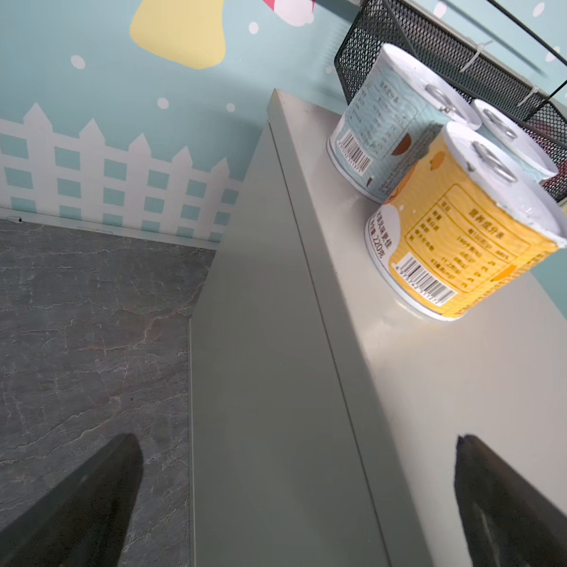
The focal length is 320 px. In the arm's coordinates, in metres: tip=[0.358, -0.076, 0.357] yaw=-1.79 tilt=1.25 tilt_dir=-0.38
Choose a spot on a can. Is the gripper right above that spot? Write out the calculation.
Can: at (468, 223)
Where the gripper would land: (147, 551)
Gap right in the image ≈ 0.059 m
Gap up in the image ≈ 0.077 m
Image right, in the arm's axes = (cos(yaw), sin(yaw)) = (cos(-1.79), sin(-1.79)) = (-0.217, -0.976)
Image up, in the arm's axes = (-sin(yaw), cos(yaw)) = (0.976, -0.217)
Move = gap right * image right + gap up * image up = 0.059 * (-0.217, -0.976) + 0.077 * (0.976, -0.217) = (0.062, -0.074) m
Goal = tip + move = (0.358, -0.076) + (0.062, -0.074) = (0.420, -0.150) m
Length of the move = sqrt(0.062^2 + (-0.074)^2) = 0.097 m
Lined up (within 0.02 m)? 0.097 >= 0.02, so no
